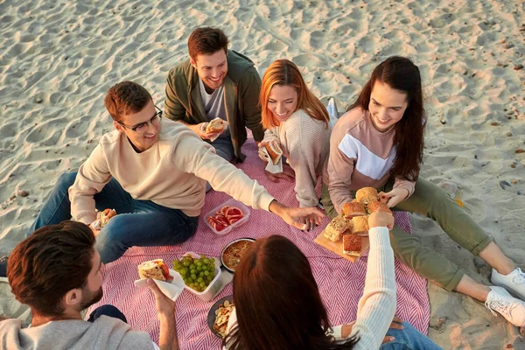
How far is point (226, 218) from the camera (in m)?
3.930
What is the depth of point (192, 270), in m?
3.238
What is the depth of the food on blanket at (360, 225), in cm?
301.2
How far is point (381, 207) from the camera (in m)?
3.039
